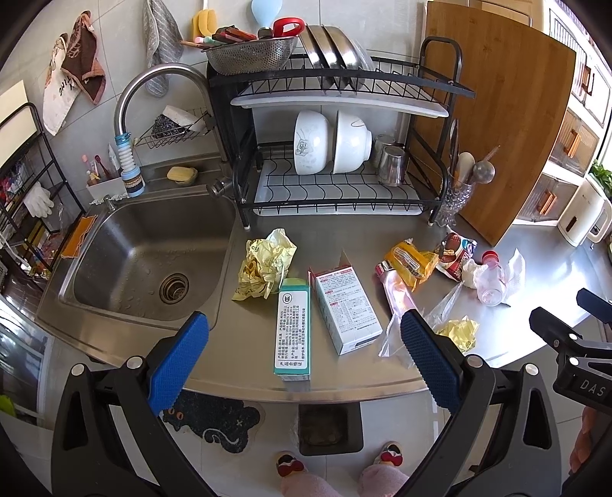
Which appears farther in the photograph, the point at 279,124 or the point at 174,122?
the point at 279,124

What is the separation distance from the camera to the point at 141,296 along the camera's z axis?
636mm

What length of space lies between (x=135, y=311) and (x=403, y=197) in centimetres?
84.3

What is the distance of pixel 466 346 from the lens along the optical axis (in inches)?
11.08

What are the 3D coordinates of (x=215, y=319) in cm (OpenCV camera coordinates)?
(-15.2, 12.3, 36.3)

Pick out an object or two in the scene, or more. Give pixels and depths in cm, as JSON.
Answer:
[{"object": "dish rack", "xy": [338, 205], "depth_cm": 46.2}, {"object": "sink", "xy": [142, 256], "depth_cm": 72.6}, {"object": "green carton", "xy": [293, 329], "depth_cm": 27.0}, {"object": "white carton", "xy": [346, 306], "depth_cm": 31.1}]

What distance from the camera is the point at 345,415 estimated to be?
733mm

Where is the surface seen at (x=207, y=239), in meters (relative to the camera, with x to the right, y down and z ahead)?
(-0.326, -0.025, 0.734)

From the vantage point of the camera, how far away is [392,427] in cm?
80.6

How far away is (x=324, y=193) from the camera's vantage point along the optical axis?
493mm

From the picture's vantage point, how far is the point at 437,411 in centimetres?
81.9

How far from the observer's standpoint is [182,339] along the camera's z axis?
0.084 m

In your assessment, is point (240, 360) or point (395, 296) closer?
point (240, 360)

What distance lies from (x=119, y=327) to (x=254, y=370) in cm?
29.9

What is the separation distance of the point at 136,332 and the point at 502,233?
0.788 meters

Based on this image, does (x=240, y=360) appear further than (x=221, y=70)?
Yes

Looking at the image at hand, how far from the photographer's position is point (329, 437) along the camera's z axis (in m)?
0.679

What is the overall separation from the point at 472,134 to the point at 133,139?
0.912 m
